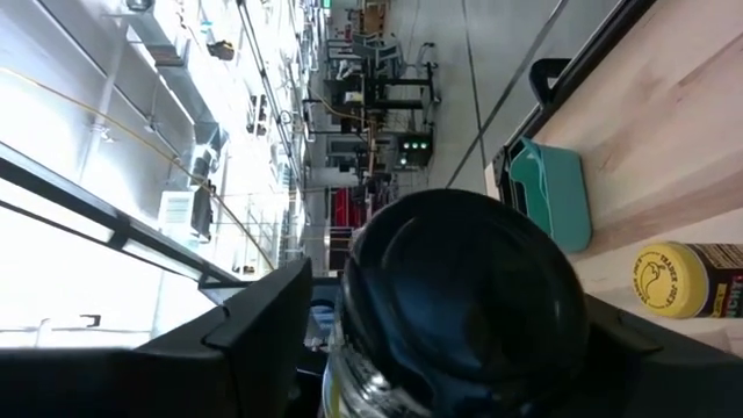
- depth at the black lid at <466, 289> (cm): 6.8
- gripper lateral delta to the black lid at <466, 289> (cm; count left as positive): -0.7
